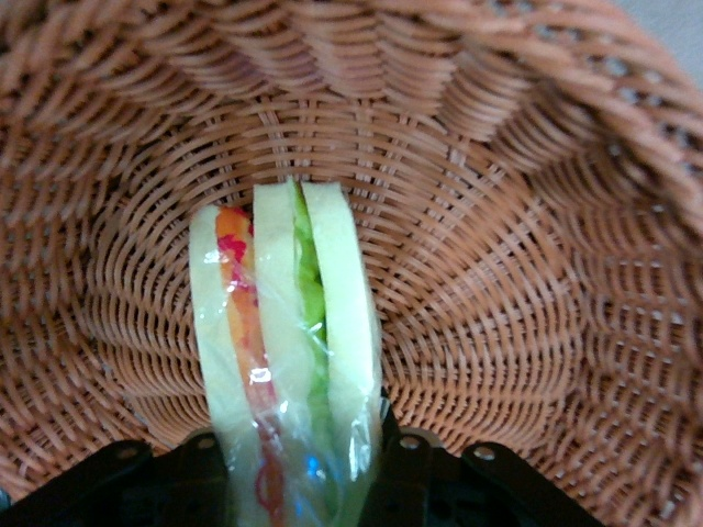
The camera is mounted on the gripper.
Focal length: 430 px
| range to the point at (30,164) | 13.4cm. |
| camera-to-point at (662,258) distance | 12.2cm. |
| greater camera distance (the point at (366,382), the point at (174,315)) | The point at (174,315). |
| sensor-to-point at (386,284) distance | 16.4cm. |
